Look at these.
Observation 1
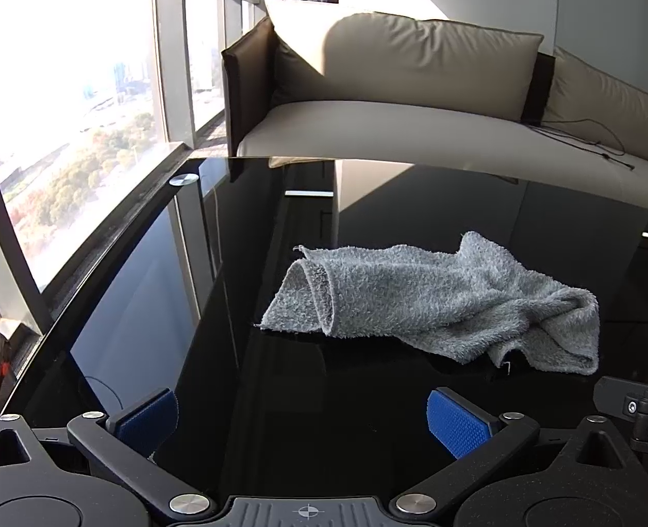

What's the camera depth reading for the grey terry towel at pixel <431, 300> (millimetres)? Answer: 245 millimetres.
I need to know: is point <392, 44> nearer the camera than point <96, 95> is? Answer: Yes.
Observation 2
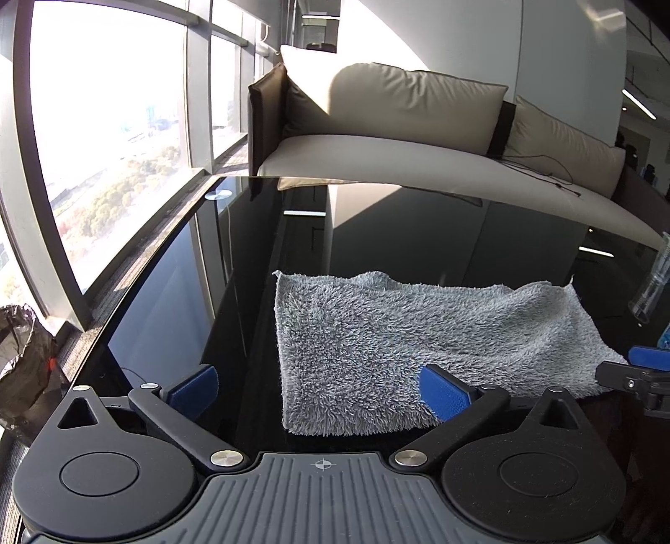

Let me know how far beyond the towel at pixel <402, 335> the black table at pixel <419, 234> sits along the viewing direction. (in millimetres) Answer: 140 millimetres.
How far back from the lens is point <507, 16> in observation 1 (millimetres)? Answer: 1228 millimetres.
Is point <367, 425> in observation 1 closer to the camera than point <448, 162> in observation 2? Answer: Yes.
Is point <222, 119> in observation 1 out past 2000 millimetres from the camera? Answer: Yes.
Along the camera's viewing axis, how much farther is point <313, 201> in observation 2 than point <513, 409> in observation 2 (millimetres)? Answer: 312 millimetres.
